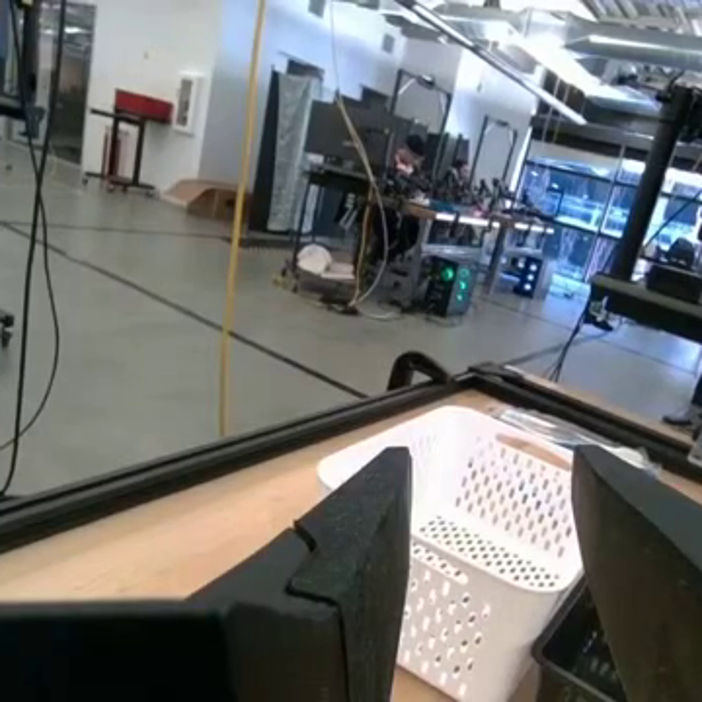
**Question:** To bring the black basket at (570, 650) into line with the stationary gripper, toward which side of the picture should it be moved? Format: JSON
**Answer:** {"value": "left"}

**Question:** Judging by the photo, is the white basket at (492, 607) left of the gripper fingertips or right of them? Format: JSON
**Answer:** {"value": "right"}

